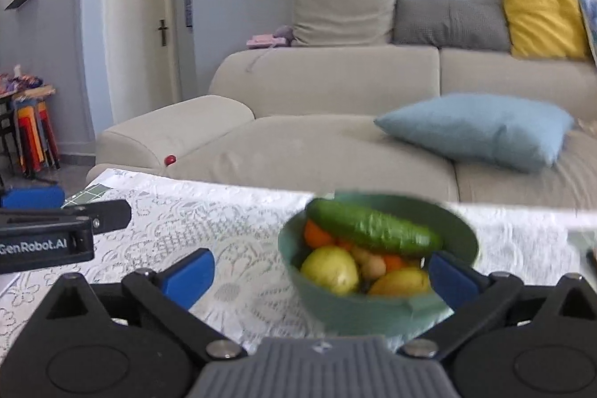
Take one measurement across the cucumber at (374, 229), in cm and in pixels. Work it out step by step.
True span ≈ 4.2 cm
Edge pixels: (368, 249), (381, 211)
Apparent span = √((381 − 368)² + (249 − 211)²) = 40 px
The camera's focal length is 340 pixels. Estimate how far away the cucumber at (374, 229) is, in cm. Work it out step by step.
Depth = focal length × true span / apparent span = 340 × 4.2 / 40 = 35.7 cm
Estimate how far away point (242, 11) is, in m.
1.496
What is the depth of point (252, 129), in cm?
106.1
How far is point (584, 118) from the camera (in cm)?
102.8
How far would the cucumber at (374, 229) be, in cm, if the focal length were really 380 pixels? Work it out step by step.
Depth = focal length × true span / apparent span = 380 × 4.2 / 40 = 39.9 cm
